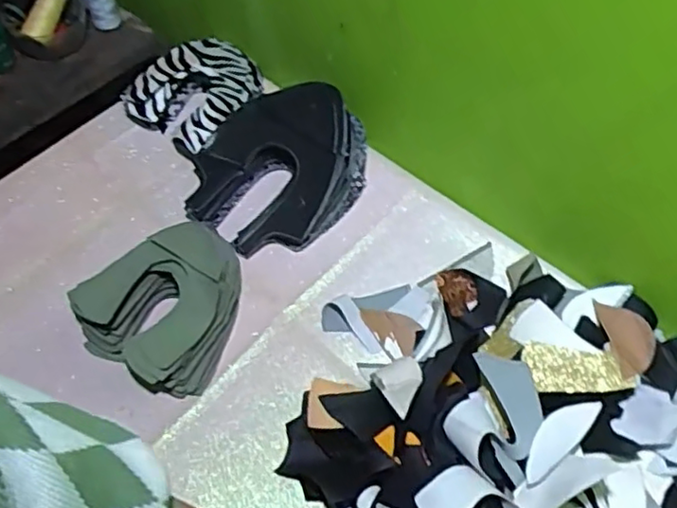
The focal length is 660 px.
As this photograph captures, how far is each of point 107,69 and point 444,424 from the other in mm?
770

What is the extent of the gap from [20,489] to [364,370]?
19.44 inches

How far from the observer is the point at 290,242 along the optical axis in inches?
33.36

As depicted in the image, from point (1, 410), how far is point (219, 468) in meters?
0.447

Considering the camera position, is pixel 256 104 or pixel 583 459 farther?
pixel 256 104

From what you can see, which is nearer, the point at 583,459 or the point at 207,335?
the point at 583,459

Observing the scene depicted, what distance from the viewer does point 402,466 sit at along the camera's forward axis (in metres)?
0.668

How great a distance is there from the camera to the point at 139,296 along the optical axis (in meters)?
0.784

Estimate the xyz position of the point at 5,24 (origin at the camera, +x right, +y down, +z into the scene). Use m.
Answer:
(-0.517, -0.356, 1.028)

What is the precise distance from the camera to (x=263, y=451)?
713mm

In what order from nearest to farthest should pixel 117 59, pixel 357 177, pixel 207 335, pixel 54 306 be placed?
pixel 207 335 → pixel 54 306 → pixel 357 177 → pixel 117 59

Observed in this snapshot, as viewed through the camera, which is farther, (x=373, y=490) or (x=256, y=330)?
(x=256, y=330)

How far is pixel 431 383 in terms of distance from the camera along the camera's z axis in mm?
684

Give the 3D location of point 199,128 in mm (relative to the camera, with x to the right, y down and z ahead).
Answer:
(-194, -175, 923)

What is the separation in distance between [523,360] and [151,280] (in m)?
0.435

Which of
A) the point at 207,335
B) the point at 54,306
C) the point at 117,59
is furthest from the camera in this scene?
the point at 117,59

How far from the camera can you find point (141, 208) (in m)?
0.905

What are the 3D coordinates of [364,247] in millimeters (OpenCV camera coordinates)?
(33, -8, 863)

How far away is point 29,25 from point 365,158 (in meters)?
0.570

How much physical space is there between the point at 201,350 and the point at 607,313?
0.464m

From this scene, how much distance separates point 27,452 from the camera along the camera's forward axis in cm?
29.7

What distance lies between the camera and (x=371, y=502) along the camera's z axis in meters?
0.627

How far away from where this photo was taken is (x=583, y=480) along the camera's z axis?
2.030ft
